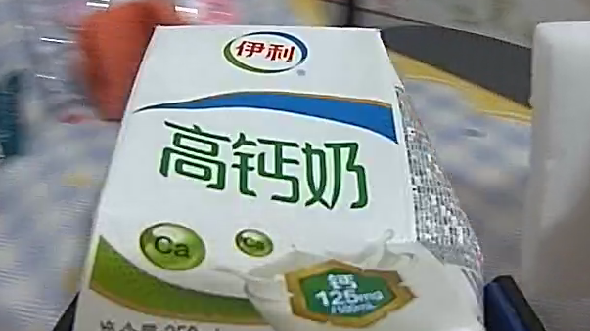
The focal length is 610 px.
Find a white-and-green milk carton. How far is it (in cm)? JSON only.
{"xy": [282, 289], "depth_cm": 9.9}
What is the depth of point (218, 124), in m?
0.13
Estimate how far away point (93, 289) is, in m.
0.10
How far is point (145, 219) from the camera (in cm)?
10.9
